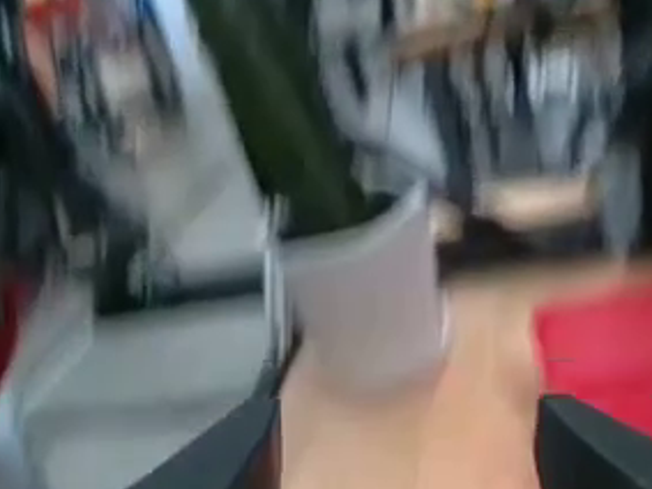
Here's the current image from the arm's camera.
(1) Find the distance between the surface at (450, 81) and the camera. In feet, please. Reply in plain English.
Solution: Somewhere near 7 feet.
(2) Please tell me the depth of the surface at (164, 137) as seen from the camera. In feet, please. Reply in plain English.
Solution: Estimated at 14 feet.
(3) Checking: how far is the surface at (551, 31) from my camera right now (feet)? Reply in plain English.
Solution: Estimated at 6 feet.
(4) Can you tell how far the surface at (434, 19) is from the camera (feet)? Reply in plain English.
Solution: Close to 7 feet.
